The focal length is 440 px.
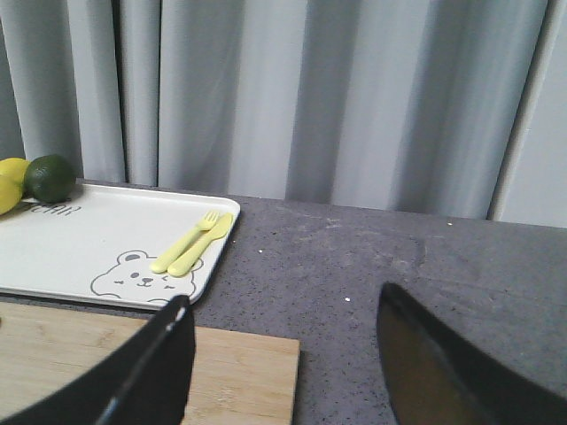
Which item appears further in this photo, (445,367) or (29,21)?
(29,21)

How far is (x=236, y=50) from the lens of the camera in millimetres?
688

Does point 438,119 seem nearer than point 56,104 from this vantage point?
Yes

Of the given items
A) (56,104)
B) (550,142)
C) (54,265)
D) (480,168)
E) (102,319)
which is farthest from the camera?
(56,104)

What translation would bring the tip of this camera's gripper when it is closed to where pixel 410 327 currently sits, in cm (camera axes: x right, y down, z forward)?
(2.3, -0.6, -2.7)

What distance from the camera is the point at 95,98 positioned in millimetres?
687

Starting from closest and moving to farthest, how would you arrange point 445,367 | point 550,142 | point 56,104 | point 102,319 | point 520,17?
point 445,367
point 102,319
point 520,17
point 550,142
point 56,104

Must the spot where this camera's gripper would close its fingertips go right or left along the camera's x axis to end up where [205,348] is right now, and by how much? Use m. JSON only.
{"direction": "left", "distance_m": 0.070}

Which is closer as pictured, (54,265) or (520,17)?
(54,265)

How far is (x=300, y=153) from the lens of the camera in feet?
2.339

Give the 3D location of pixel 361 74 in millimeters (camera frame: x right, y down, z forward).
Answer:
(123, -195, 670)

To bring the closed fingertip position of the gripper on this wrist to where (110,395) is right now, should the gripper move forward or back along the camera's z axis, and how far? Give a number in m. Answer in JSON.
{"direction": "back", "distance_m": 0.047}

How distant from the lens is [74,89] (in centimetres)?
73.8

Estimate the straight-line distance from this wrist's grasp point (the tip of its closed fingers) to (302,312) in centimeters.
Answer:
36.1

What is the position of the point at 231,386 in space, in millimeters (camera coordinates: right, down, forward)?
(-40, 148, 352)

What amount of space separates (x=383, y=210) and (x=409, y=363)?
0.654 m

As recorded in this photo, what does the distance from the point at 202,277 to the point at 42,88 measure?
1.495 ft

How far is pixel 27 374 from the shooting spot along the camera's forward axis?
352 millimetres

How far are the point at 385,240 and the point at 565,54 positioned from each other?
342 millimetres

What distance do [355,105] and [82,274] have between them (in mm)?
458

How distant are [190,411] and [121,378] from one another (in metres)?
0.289

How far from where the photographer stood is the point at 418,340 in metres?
0.085

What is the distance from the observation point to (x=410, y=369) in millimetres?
89

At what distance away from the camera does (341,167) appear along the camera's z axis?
74.0 centimetres

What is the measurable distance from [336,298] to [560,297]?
26.9 centimetres

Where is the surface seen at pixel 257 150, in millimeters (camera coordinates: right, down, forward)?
(-40, -87, 736)

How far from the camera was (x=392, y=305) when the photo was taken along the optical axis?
0.099m
